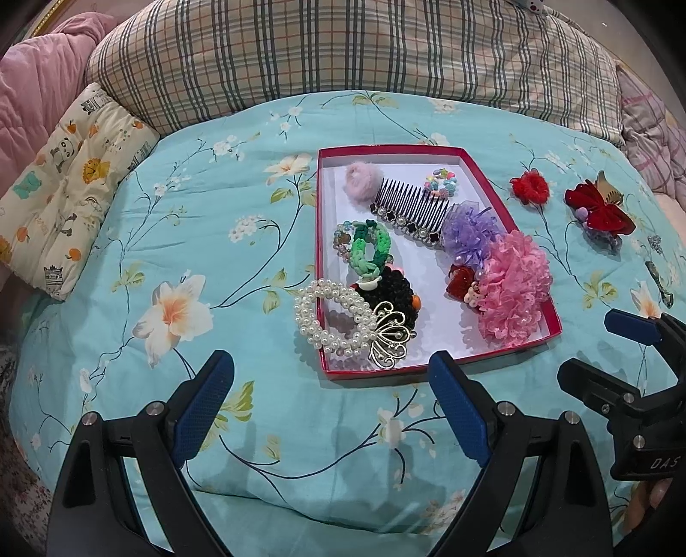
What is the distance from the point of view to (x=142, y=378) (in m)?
0.199

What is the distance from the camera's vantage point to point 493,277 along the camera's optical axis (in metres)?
0.172

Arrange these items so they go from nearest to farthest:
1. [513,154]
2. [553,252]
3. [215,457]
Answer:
[215,457]
[553,252]
[513,154]

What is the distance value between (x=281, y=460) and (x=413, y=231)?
9.30 inches

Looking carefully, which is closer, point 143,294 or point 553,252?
point 553,252

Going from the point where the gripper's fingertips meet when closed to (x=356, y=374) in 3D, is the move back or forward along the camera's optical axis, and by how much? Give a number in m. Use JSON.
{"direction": "forward", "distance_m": 0.045}

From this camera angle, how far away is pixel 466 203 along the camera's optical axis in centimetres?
22.4

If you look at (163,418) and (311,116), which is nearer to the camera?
(163,418)

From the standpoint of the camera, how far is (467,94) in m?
0.378

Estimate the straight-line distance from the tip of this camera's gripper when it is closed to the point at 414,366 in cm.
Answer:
7.5

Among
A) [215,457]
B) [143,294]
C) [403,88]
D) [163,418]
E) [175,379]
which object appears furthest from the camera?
[403,88]

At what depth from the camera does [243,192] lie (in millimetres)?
333

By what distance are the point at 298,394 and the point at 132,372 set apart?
17.9 cm

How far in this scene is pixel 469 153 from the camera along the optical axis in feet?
1.083

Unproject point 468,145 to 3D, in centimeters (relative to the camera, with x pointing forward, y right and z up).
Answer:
(33.5, 21.8, 21.3)

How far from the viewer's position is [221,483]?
0.464ft

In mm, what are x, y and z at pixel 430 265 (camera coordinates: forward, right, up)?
(242, 97, 15)

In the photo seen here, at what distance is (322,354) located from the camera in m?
0.179

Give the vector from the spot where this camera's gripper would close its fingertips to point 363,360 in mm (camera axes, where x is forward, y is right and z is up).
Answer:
(68, 26, -27)

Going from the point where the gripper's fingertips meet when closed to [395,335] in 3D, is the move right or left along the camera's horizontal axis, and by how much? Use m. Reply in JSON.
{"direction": "right", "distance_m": 0.047}

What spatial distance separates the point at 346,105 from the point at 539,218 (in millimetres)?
344

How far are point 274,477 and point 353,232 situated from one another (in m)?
0.235

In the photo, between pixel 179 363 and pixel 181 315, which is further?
pixel 181 315

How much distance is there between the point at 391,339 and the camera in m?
0.184

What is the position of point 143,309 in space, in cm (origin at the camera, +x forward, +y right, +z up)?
(24.6, -21.2, -3.4)

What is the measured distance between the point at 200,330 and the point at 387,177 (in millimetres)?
283

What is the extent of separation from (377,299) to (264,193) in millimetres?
214
